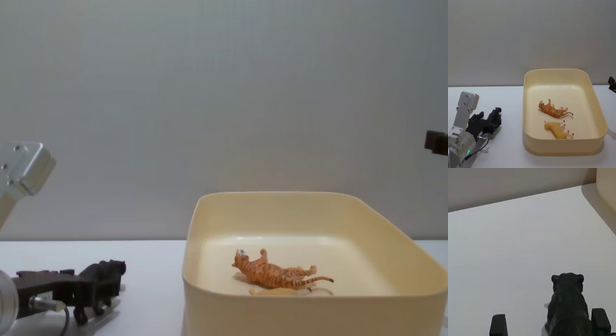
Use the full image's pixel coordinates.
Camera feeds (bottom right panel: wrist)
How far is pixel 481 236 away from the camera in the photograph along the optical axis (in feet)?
0.87

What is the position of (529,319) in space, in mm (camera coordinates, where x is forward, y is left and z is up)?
(194, 2, -51)

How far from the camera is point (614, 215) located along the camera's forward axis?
0.951ft

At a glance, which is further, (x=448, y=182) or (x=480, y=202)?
(x=480, y=202)

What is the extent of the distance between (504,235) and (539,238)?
0.04 m

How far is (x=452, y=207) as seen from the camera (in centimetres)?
30.5

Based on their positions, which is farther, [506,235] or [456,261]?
[506,235]

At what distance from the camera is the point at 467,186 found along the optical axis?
0.30 meters

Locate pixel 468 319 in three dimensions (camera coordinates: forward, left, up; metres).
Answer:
(0.195, 0.048, -0.051)

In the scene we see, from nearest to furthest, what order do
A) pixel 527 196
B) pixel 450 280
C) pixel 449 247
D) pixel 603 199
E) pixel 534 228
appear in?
pixel 450 280 < pixel 449 247 < pixel 534 228 < pixel 603 199 < pixel 527 196

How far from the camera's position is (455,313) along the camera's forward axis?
0.20 metres

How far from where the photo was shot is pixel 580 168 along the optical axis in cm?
32.9

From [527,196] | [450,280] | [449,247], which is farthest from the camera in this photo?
[527,196]

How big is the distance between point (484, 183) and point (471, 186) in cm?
1.5

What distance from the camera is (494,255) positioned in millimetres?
246

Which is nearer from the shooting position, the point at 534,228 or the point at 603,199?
the point at 534,228

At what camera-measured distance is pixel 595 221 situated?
283 mm

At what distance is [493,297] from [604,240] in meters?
0.12

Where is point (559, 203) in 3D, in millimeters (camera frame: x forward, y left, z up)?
(311, -33, 57)

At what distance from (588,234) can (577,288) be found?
10.5 cm

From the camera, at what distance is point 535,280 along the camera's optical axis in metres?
0.22

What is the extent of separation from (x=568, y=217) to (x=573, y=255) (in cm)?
6.3

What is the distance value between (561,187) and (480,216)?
114mm
